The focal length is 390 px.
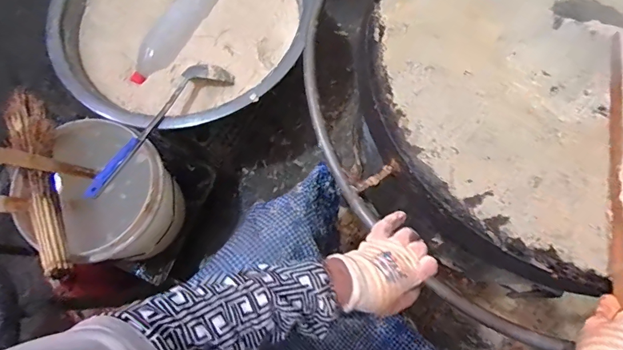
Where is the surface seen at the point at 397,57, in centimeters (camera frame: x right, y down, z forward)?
(12.3, -16.8, 56.7)

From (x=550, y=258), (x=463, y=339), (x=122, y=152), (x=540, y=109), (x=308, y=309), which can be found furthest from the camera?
(x=463, y=339)

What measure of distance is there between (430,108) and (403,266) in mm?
219

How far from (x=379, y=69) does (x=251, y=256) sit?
316 mm

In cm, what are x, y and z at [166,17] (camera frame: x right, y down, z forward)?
(-30.7, -33.4, 81.9)

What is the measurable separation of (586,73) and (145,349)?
64.2cm

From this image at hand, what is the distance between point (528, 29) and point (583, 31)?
0.247 feet

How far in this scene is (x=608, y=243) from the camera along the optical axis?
48.8 centimetres

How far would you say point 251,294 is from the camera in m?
0.39

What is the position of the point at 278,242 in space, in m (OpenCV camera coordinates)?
(-0.046, 0.093, 0.538)

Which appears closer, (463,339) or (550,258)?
(550,258)

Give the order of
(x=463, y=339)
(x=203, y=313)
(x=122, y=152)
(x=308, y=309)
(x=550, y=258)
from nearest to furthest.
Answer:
(x=203, y=313) → (x=308, y=309) → (x=550, y=258) → (x=122, y=152) → (x=463, y=339)

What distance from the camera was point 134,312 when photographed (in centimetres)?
32.6

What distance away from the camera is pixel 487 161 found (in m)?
0.52

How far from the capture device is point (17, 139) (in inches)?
27.13

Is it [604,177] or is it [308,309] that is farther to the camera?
[604,177]

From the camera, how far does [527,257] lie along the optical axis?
19.27 inches

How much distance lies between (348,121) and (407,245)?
25.98 inches

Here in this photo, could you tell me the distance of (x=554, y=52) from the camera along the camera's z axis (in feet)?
1.88

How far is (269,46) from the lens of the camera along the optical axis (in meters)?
0.84

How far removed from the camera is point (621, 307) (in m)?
0.43

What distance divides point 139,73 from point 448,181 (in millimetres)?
669
